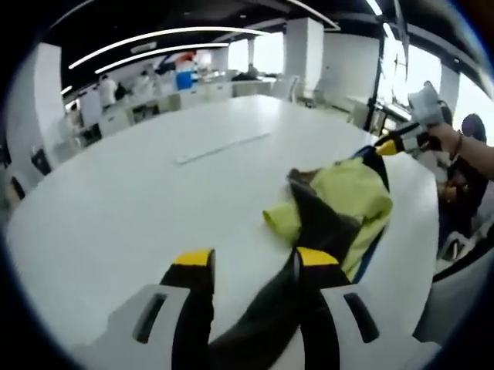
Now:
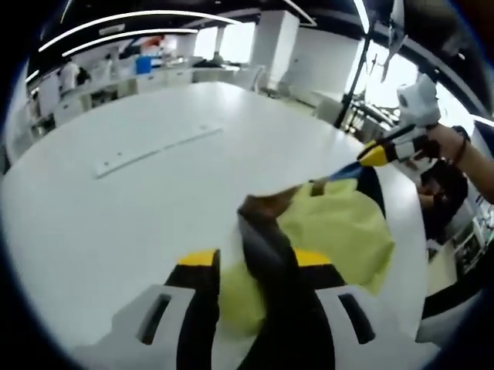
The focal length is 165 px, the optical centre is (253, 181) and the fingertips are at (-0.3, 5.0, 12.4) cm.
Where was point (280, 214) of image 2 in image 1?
[311, 180]
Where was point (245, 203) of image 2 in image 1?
[291, 174]
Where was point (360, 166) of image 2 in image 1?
[367, 148]
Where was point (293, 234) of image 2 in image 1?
[319, 190]
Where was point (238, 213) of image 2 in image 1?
[286, 178]
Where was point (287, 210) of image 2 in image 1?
[317, 177]
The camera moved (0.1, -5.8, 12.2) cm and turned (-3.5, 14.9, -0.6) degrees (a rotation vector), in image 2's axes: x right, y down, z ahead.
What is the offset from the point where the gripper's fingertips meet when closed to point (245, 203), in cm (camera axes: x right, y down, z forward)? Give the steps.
In image 1: (291, 174)
Lens distortion: small
Without the rotation = (291, 174) rotated by (3.5, -14.9, 0.6) degrees = (248, 164)
Parallax in y = 164 − 203 = -39 px
Pixels from centre = 164 − 181 = -17 px
Depth = (focal length × move down − pixels from centre × move ahead) ÷ parallax = (165 × (-5.8) − (-17) × 12.2) ÷ (-39) = (-957 − (-207.4)) ÷ (-39) = -749.6 ÷ (-39) = 19.2 cm
Right of the camera = (x − centre x) × depth ÷ focal length = (245 − 253) × 19.2 ÷ 165 = -0.9 cm
Down from the camera = (y − centre y) × depth ÷ focal length = (203 − 181) × 19.2 ÷ 165 = 2.6 cm
From the fingertips = (right, down, depth) − fingertips = (-0.9, 2.6, 19.2) − (-0.3, 5.0, 12.4) = (-0.6, -2.4, 6.8) cm
Between the fingers? no
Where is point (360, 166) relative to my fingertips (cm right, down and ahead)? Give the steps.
In image 1: (367, 148)
Lens distortion: too large to triangulate
Estimated depth ≈ 22.6 cm
Right of the camera ≈ 17.4 cm
Down from the camera ≈ -2.6 cm
From the fingertips = (right, down, depth) − fingertips = (17.4, -2.6, 22.6) − (-0.3, 5.0, 12.4) = (17.7, -7.6, 10.2) cm
Between the fingers? no
